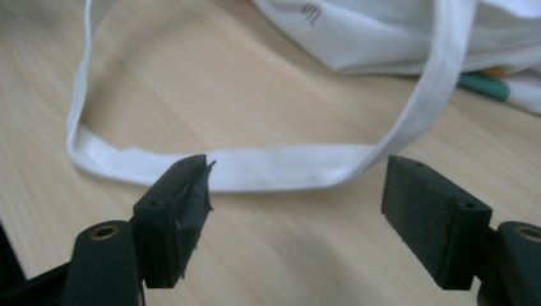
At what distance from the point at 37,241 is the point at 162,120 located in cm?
9.3

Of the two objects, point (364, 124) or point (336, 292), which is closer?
point (336, 292)

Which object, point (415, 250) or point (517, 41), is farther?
point (517, 41)

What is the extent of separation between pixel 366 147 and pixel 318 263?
7.1 centimetres

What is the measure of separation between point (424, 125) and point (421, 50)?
0.252 feet

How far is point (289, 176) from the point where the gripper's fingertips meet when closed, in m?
0.044

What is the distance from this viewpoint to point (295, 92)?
0.644 feet

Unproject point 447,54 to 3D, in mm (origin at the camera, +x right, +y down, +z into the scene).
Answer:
(82, -46, 127)

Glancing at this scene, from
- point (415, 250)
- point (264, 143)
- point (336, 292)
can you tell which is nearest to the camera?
point (415, 250)

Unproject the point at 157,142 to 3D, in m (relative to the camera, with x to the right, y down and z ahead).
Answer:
(-0.071, -0.007, 0.175)

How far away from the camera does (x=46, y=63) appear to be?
8.50 inches

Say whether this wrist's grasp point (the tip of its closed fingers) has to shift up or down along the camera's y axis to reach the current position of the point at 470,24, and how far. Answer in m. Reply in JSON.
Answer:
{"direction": "up", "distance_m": 0.070}

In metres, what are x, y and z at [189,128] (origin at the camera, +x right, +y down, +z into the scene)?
(-0.052, -0.016, 0.180)

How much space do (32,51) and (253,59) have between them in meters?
0.180

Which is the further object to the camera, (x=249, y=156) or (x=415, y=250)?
(x=249, y=156)

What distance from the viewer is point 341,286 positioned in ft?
0.433

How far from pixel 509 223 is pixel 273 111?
0.141 meters

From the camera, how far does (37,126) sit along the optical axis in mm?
183

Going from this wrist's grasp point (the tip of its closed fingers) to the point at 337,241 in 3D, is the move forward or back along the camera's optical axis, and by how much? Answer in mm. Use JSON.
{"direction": "forward", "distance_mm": 30}

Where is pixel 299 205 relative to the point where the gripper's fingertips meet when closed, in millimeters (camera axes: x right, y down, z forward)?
(7, 23, 40)

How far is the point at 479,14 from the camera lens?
16.4cm

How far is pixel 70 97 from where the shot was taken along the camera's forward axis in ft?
0.646

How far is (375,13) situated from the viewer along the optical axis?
0.179 m

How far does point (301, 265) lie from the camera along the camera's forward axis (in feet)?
0.450

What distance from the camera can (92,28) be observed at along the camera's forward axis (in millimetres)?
230

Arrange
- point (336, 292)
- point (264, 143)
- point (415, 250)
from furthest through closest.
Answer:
point (264, 143)
point (336, 292)
point (415, 250)

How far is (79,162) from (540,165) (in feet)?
0.901
